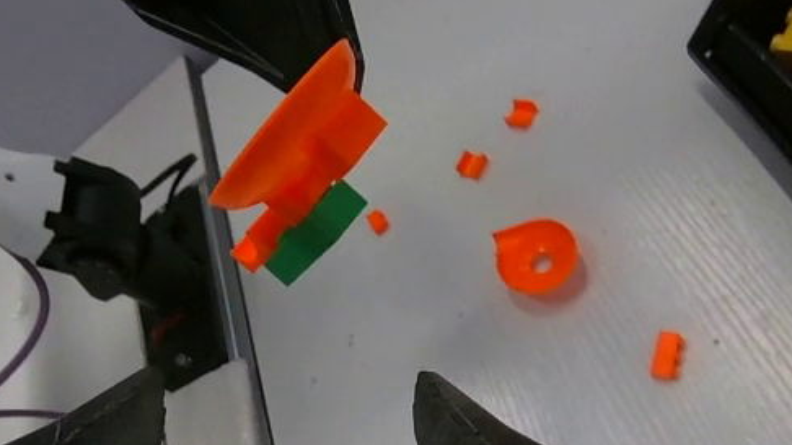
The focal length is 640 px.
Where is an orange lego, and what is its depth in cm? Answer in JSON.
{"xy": [667, 356], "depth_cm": 32.6}
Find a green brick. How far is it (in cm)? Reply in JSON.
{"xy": [341, 202], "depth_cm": 15.6}
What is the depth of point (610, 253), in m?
0.369
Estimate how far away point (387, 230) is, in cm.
47.4
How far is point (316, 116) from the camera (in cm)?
12.9
